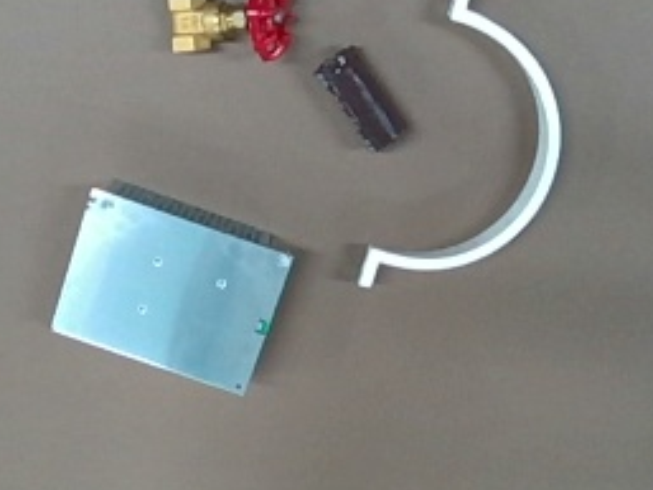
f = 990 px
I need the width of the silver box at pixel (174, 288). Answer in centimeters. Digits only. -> 12.9
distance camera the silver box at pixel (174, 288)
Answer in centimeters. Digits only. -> 61.1
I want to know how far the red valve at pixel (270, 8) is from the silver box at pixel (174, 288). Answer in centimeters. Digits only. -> 18.1
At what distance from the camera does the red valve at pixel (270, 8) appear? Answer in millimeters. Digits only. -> 569
